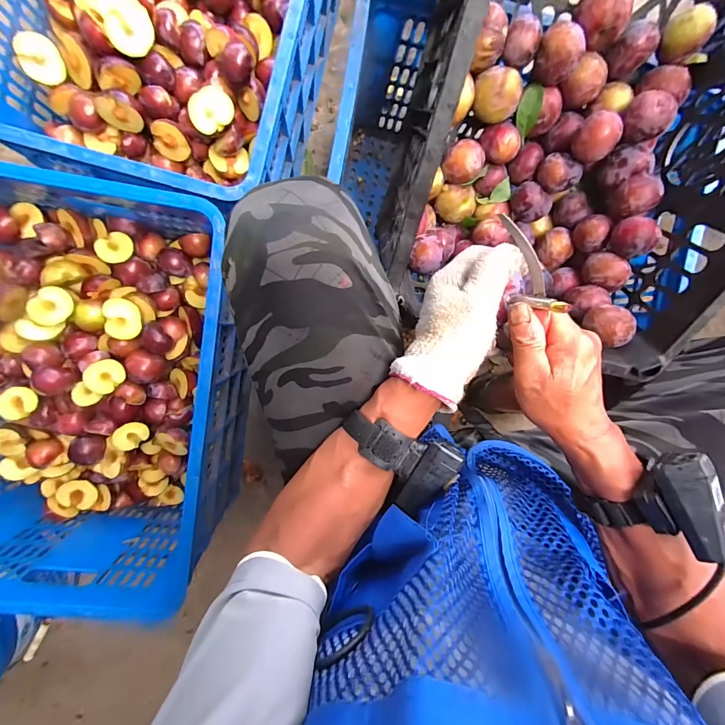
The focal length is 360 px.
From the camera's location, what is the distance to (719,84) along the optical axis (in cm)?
41.2

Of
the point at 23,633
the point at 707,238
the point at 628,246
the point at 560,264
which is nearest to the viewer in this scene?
the point at 707,238

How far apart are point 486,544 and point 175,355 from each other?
1.635 ft

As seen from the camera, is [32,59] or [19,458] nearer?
[32,59]

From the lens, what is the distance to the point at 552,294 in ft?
1.685

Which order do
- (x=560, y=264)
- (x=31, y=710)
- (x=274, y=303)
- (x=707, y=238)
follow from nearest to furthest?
(x=274, y=303) → (x=707, y=238) → (x=560, y=264) → (x=31, y=710)

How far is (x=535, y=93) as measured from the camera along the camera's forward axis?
17.49 inches

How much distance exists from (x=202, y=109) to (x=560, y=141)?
0.485 m

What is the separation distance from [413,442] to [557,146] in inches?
17.60

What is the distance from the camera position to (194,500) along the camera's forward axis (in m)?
0.457

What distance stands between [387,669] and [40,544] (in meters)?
0.637

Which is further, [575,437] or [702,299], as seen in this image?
[702,299]

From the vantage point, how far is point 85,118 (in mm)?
507

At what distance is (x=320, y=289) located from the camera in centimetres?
27.8

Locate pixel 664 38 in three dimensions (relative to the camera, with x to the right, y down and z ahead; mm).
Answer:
(361, -389, 429)

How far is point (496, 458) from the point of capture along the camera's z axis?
416mm

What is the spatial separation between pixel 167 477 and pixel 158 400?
17.9 centimetres

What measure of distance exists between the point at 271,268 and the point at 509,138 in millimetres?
404

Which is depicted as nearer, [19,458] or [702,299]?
[702,299]

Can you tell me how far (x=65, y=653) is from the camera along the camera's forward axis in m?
0.728

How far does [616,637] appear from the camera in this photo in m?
0.212

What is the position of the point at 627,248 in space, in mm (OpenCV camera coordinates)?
(329, -142, 444)

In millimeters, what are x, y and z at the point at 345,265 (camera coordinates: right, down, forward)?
(-13, -76, 282)
